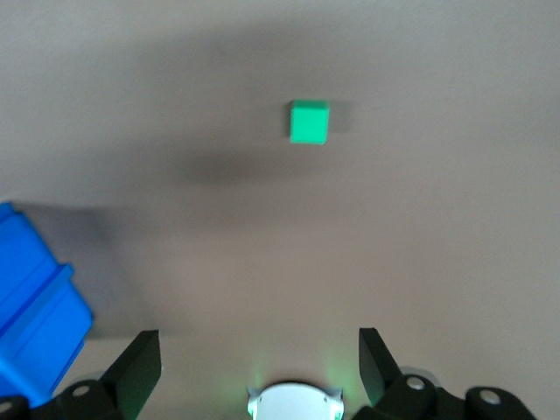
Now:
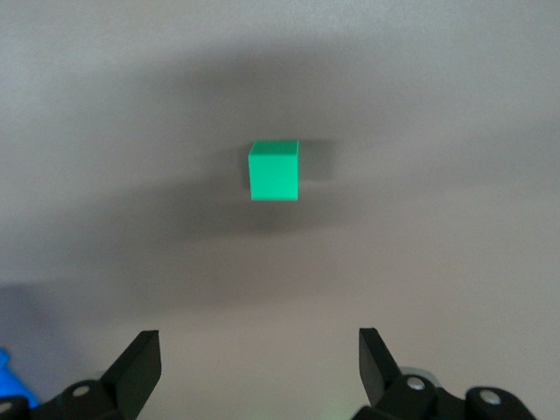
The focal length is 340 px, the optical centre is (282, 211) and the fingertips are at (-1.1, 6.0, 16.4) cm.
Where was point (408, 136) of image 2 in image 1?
[410, 102]
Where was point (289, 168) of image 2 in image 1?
[322, 119]
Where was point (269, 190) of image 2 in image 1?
[305, 135]
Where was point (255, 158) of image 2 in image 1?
[297, 111]
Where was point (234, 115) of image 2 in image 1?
[281, 79]
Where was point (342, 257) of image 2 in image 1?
[351, 195]
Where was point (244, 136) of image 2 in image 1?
[286, 96]
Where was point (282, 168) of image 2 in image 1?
[317, 119]
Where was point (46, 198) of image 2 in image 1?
[122, 136]
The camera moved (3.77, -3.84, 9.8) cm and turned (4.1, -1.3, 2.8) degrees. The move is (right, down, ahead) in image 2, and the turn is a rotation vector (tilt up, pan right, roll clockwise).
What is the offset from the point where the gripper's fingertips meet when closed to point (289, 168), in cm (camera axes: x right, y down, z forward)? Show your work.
Same point in image 1: (322, 119)
Lens distortion: small
Without the rotation = (322, 119) rotated by (-4.1, 1.3, -2.8) degrees = (325, 142)
Parallax in x = 325 - 289 = 36 px
Pixels from centre = 325 - 282 = 43 px
Depth = (focal length * move right - pixels from centre * move ahead) / parallax = (340 * 3.77 - 43 * 9.8) / 36 = (1281.8 - 421.4) / 36 = 860.4 / 36 = 23.9 cm
Right of the camera = (x - centre x) * depth / focal length = (289 - 282) * 23.9 / 340 = 0.5 cm
Down from the camera = (y - centre y) * depth / focal length = (168 - 211) * 23.9 / 340 = -3.0 cm
Offset = (right, down, depth) - fingertips = (0.5, -3.0, 23.9) - (-1.1, 6.0, 16.4) = (1.6, -9.0, 7.5) cm
Between the fingers? no
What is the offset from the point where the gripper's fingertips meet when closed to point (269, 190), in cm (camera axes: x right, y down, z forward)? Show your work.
Same point in image 1: (305, 135)
Lens distortion: small
Without the rotation = (305, 135) rotated by (-4.1, 1.3, -2.8) degrees = (309, 159)
Parallax in x = 309 - 269 = 40 px
Pixels from centre = 309 - 282 = 27 px
Depth = (focal length * move right - pixels from centre * move ahead) / parallax = (340 * 3.77 - 27 * 9.8) / 40 = (1281.8 - 264.6) / 40 = 1017.2 / 40 = 25.4 cm
Right of the camera = (x - centre x) * depth / focal length = (269 - 282) * 25.4 / 340 = -1.0 cm
Down from the camera = (y - centre y) * depth / focal length = (190 - 211) * 25.4 / 340 = -1.6 cm
Offset = (right, down, depth) - fingertips = (-1.0, -1.6, 25.4) - (-1.1, 6.0, 16.4) = (0.1, -7.6, 9.0) cm
Between the fingers? no
